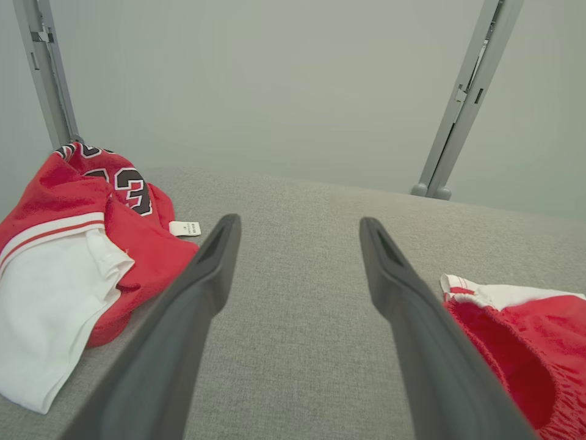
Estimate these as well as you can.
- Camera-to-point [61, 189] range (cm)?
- 24.5 cm.
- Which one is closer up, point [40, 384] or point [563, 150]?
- Point [40, 384].
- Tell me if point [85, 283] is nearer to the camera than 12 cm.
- No.
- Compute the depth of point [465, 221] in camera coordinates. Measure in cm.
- 41.4 cm.
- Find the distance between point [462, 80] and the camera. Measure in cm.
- 67.1 cm.
